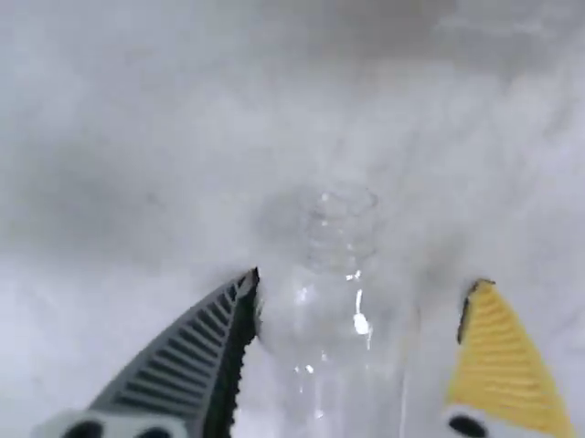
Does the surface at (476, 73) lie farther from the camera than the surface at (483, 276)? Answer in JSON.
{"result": false}
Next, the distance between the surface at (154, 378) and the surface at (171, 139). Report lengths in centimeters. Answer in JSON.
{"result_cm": 5.8}
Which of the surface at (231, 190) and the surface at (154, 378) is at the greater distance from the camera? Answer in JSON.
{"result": "surface at (231, 190)"}
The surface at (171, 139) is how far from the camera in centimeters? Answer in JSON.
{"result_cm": 10.6}
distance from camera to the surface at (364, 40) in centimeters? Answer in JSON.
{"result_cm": 9.6}
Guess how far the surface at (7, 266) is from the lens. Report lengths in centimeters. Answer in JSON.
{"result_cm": 12.6}
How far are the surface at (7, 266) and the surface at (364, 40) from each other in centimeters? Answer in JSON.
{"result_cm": 12.2}
